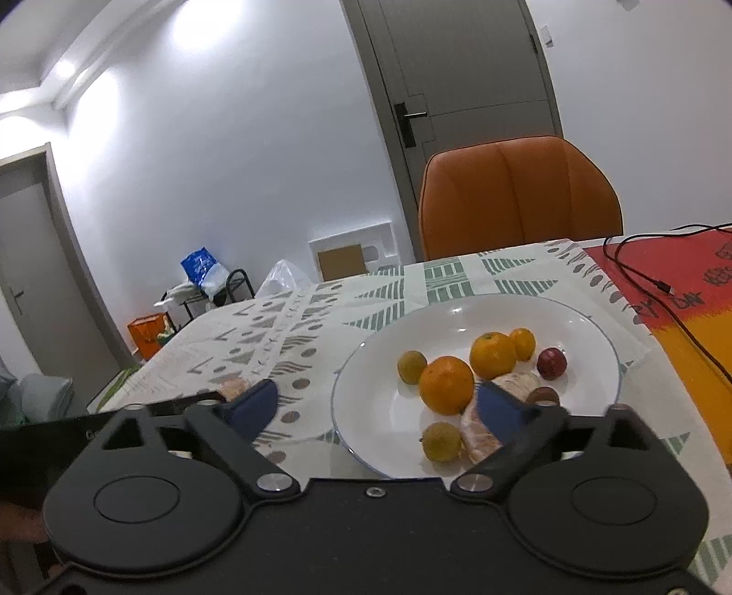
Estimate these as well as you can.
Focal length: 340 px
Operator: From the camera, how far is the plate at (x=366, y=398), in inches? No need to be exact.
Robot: 10 in.
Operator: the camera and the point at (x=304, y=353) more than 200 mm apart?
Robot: Yes.
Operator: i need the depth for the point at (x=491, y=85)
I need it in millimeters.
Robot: 1315 mm.
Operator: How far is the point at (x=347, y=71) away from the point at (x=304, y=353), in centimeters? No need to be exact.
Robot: 155 cm.
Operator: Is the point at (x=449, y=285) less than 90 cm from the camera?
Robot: Yes.
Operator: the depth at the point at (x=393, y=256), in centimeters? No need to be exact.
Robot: 174 cm.
